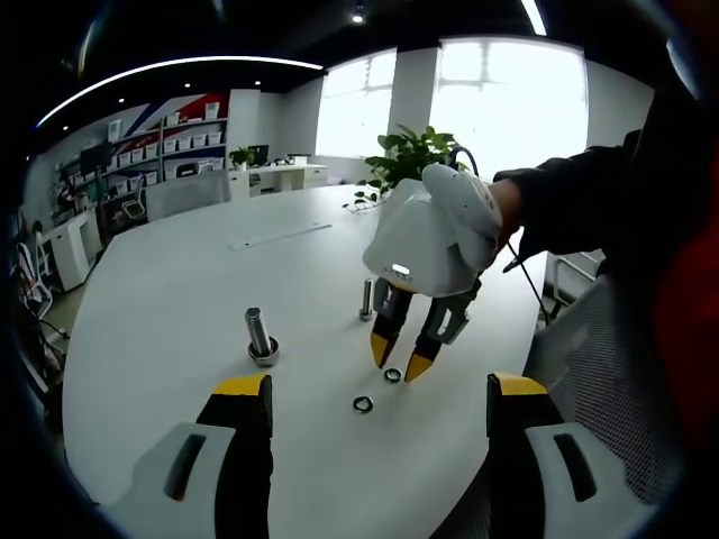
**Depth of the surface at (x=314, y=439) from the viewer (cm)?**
16.7 centimeters

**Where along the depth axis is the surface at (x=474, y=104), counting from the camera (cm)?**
219.5 centimeters

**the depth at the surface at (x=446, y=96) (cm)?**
235.8 centimeters

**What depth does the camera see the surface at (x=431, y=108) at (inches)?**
99.8 inches

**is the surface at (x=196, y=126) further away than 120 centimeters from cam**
yes

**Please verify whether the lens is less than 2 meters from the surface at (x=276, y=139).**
no

